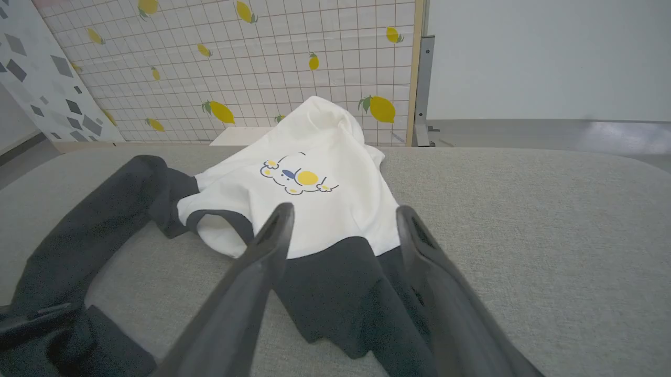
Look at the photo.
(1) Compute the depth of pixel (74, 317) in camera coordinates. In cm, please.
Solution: 20.5
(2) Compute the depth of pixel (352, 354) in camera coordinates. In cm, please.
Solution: 16.8
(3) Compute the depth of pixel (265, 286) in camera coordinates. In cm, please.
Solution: 7.5
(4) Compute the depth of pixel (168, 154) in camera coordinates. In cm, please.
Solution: 43.5
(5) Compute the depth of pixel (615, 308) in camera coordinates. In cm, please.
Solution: 17.6
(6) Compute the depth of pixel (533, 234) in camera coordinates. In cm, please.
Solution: 23.0
